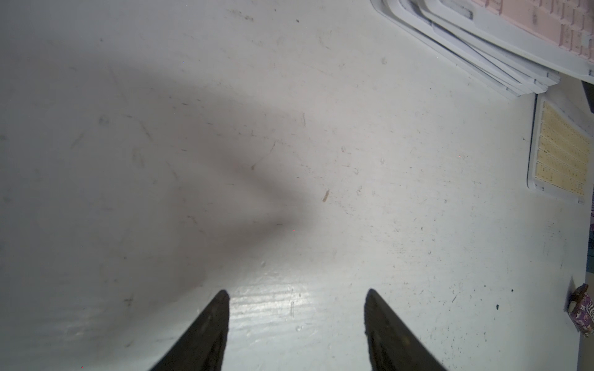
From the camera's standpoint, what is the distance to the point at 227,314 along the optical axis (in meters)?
0.09

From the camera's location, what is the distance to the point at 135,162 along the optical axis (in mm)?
92

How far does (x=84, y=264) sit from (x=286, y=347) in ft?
0.37

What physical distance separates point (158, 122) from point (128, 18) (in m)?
0.04

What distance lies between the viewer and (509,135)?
251 mm

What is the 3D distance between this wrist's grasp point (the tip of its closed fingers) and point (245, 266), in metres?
0.04

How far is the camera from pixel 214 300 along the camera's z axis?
84 millimetres

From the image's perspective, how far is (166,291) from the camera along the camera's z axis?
0.325 ft

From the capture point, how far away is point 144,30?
9.2cm

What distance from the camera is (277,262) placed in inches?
4.86

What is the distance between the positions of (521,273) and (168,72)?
437 mm

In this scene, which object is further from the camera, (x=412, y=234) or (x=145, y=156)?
(x=412, y=234)

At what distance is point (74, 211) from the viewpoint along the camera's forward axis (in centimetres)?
8.3

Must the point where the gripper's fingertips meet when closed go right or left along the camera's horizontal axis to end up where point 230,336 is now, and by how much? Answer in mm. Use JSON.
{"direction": "left", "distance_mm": 36}

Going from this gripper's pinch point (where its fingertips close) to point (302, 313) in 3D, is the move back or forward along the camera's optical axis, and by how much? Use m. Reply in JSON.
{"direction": "forward", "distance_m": 0.037}

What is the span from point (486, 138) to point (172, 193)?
30.1cm

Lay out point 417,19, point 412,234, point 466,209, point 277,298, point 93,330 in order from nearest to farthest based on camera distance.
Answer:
point 93,330 → point 277,298 → point 417,19 → point 412,234 → point 466,209

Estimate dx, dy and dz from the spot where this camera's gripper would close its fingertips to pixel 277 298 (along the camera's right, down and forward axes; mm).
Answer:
(-11, 15, 29)

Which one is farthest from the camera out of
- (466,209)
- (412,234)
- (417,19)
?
(466,209)

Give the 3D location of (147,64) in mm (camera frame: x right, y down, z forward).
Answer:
(-66, -49, 92)

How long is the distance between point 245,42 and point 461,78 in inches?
8.36

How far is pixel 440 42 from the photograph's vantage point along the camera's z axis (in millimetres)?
170

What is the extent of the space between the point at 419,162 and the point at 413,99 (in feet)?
0.16

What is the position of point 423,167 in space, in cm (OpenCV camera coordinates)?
(11.1, -1.2, 18.0)

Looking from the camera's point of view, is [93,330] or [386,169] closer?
[93,330]

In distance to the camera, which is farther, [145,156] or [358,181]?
[358,181]

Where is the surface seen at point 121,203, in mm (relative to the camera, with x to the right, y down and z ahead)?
(-76, 8, 90)
